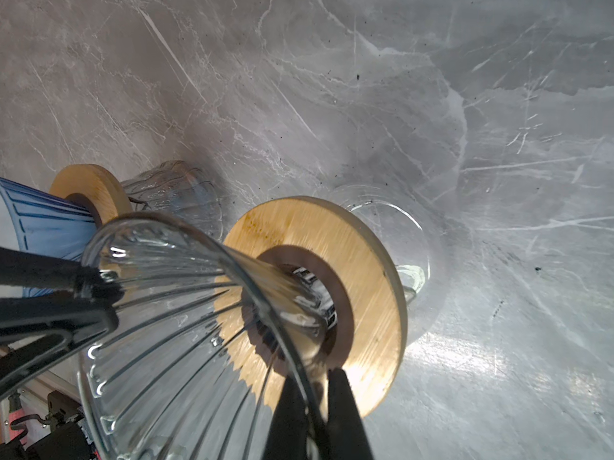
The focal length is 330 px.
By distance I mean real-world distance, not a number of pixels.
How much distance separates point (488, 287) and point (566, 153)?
93mm

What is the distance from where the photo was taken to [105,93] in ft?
1.299

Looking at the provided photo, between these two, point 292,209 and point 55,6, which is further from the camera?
point 55,6

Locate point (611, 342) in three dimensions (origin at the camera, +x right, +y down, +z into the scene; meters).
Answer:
(0.183, 0.063, 0.196)

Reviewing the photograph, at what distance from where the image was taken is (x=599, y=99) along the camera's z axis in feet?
0.576

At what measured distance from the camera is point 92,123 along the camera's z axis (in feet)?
1.374

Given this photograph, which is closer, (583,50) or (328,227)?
(328,227)

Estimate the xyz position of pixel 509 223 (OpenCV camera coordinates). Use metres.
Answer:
(0.133, -0.004, 0.210)

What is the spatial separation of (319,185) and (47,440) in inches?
20.25

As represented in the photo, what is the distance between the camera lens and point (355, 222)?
0.138 metres

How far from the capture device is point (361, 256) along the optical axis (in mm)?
134

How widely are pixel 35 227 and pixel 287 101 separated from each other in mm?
189

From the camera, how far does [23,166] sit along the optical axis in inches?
20.47

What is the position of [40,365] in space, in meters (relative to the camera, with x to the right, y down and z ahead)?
(-0.091, 0.042, 0.123)

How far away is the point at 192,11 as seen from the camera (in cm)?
31.0

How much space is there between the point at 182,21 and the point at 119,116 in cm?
13.8

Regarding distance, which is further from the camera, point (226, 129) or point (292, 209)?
point (226, 129)

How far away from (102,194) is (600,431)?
358mm

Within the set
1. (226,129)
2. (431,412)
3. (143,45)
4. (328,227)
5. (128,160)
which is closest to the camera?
(328,227)

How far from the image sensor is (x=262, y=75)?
284 mm

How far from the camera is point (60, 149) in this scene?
46.3cm

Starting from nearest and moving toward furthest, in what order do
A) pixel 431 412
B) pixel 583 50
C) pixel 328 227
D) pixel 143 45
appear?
pixel 328 227, pixel 583 50, pixel 431 412, pixel 143 45

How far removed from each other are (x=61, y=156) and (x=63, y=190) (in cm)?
25.6
